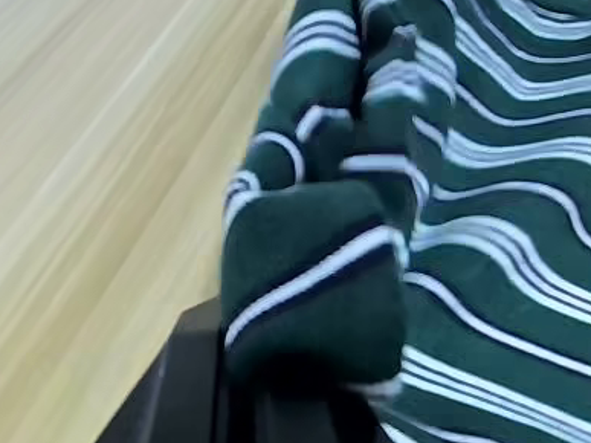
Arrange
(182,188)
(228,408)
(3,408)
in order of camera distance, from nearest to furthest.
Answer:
(228,408) → (3,408) → (182,188)

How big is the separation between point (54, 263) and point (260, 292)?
20.3 centimetres

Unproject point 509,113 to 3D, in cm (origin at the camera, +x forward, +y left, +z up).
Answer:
(23.2, -9.5, 4.8)

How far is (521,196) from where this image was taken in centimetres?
20.3

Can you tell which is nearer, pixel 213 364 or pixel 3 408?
pixel 213 364

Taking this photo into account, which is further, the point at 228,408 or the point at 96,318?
the point at 96,318

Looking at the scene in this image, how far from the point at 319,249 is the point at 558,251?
0.153 metres

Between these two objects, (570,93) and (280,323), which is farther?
(570,93)

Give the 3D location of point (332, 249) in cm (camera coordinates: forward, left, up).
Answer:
(6.5, -0.5, -0.4)

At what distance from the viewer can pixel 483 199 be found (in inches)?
8.07

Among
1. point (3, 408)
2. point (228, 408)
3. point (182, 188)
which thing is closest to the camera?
point (228, 408)

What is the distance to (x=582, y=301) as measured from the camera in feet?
0.568

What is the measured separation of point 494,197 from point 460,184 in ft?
0.048

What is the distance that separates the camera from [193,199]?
9.42 inches

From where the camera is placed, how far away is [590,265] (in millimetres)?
182

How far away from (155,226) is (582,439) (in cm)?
18.9

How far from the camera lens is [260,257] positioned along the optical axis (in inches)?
2.63

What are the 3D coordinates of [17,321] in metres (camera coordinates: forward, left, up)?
(0.206, 0.135, -0.048)

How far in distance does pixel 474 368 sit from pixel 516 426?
0.020m

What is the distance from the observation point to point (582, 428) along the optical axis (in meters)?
0.146

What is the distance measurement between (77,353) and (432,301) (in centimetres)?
14.9

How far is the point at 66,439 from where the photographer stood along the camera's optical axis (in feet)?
0.540

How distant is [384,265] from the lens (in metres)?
0.066
